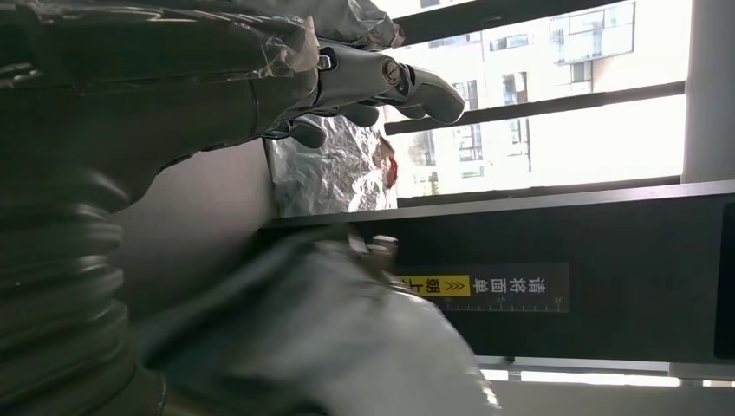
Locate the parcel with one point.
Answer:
(320,347)

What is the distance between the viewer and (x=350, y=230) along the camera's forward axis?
0.306 metres
